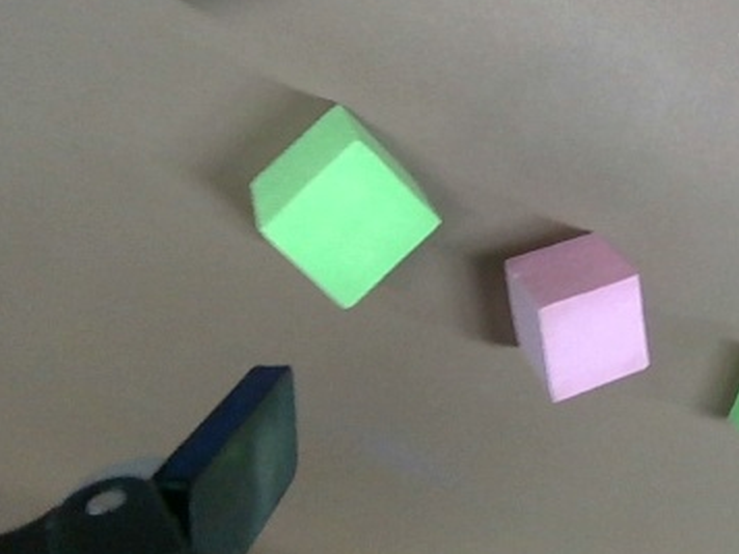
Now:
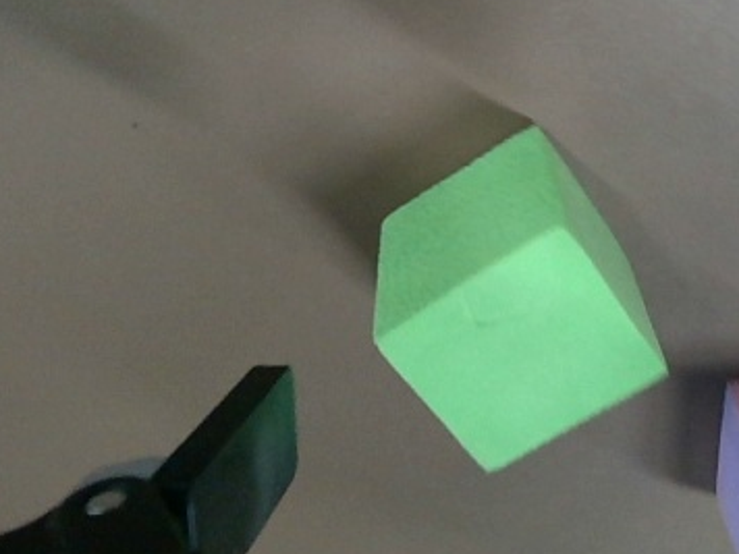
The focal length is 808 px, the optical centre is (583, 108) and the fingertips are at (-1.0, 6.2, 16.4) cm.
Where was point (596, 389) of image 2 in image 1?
[404, 240]
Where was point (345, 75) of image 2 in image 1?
[210, 91]
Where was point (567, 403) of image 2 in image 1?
[388, 253]
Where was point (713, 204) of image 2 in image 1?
[462, 138]
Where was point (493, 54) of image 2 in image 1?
[303, 65]
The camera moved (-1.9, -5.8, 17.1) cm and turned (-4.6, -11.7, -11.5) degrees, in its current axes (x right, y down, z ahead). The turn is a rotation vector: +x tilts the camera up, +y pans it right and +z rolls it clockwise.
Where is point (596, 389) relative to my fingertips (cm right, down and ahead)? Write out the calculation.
In image 1: (404, 240)
Lens distortion: small
With the camera's turn undone = (404, 240) rotated by (4.6, 11.7, 11.5) degrees = (556, 151)
Shift in y = 151 − 389 = -238 px
Pixels from centre = 151 − 108 = 43 px
Depth = (focal length × move down − pixels from centre × move ahead) ÷ shift = (808 × (-5.8) − 43 × 17.1) ÷ (-238) = (-4686.4 − 735.3) ÷ (-238) = -5421.7 ÷ (-238) = 22.8 cm
Right of the camera = (x − centre x) × depth ÷ focal length = (596 − 583) × 22.8 ÷ 808 = 0.4 cm
Down from the camera = (y − centre y) × depth ÷ focal length = (389 − 108) × 22.8 ÷ 808 = 7.9 cm
Offset = (right, down, depth) − fingertips = (0.4, 7.9, 22.8) − (-1.0, 6.2, 16.4) = (1.4, 1.7, 6.4) cm
Between the fingers? no
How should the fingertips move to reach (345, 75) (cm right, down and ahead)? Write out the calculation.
In image 1: (210, 91)
Lens distortion: small
With the camera's turn undone = (210, 91) rotated by (4.6, 11.7, 11.5) degrees = (408, -25)
Shift in y = -25 − 75 = -100 px
Pixels from centre = -25 − 108 = -133 px
Depth = (focal length × move down − pixels from centre × move ahead) ÷ shift = (808 × (-5.8) − (-133) × 17.1) ÷ (-100) = (-4686.4 − (-2274.3)) ÷ (-100) = -2412.1 ÷ (-100) = 24.1 cm
Right of the camera = (x − centre x) × depth ÷ focal length = (345 − 583) × 24.1 ÷ 808 = -7.1 cm
Down from the camera = (y − centre y) × depth ÷ focal length = (75 − 108) × 24.1 ÷ 808 = -1.0 cm
Offset = (right, down, depth) − fingertips = (-7.1, -1.0, 24.1) − (-1.0, 6.2, 16.4) = (-6.1, -7.2, 7.7) cm
Between the fingers? no
